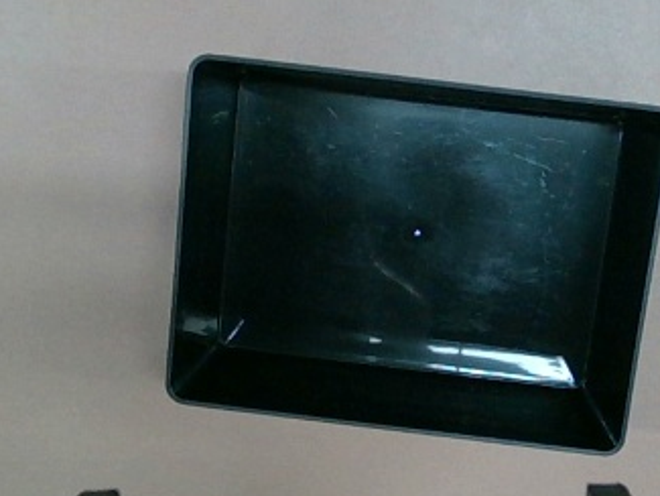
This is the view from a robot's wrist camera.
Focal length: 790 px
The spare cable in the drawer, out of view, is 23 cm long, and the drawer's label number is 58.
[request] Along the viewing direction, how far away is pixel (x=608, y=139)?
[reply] ~58.7 centimetres
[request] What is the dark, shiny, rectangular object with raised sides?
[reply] It is an empty black plastic tray or box.
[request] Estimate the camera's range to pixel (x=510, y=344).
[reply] ~63.0 centimetres
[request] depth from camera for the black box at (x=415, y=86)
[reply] ~56.0 centimetres
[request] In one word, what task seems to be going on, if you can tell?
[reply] Unclear
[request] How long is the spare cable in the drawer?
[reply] The spare cable is 23 cm long.
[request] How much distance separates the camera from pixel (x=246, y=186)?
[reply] ~63.6 centimetres
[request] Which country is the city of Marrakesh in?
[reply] Morocco
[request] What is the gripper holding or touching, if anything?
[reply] Nothing, as far as can be seen
